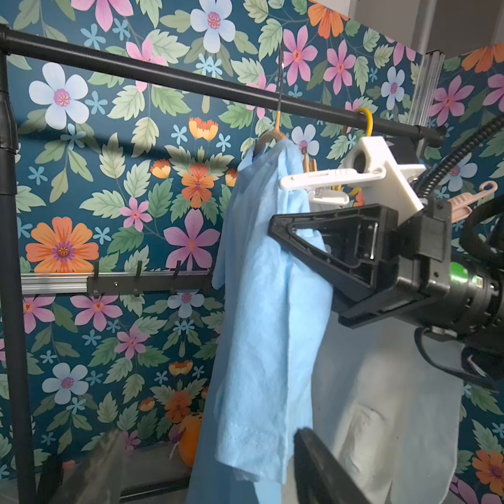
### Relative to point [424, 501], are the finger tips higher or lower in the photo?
In the photo, the finger tips appear higher than point [424, 501].

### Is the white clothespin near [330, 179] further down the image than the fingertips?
No.

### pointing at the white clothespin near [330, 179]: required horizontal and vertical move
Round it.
9 cm right and 4 cm up, roughly.

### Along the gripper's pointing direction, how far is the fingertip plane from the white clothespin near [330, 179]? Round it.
Estimated 18 cm.

